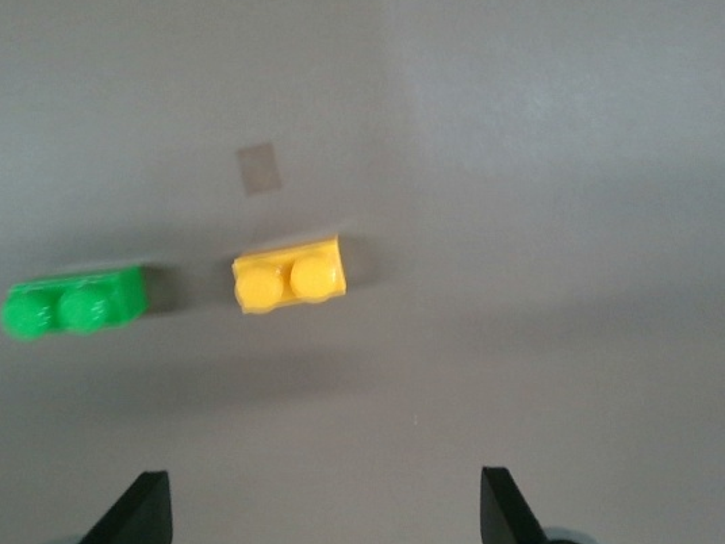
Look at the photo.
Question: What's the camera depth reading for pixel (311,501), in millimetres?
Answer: approx. 378 mm

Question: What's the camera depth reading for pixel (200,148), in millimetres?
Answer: approx. 331 mm

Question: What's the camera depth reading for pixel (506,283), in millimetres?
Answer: approx. 354 mm

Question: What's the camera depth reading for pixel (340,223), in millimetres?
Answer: approx. 343 mm

